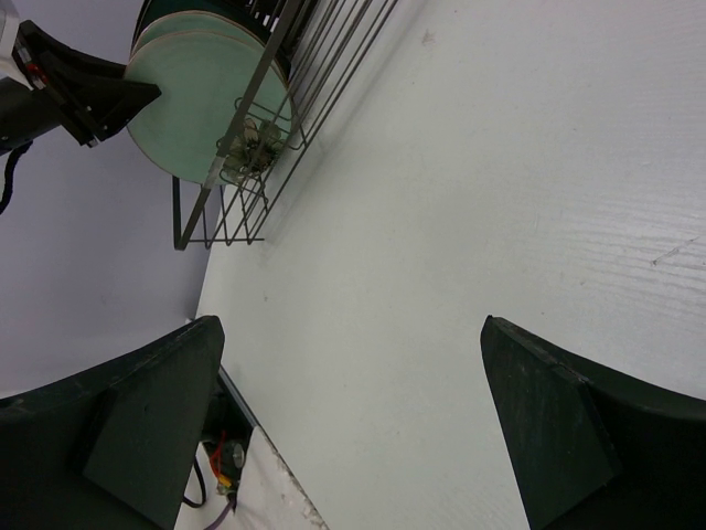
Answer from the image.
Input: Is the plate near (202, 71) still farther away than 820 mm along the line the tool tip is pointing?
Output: no
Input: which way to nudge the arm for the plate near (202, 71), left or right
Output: left
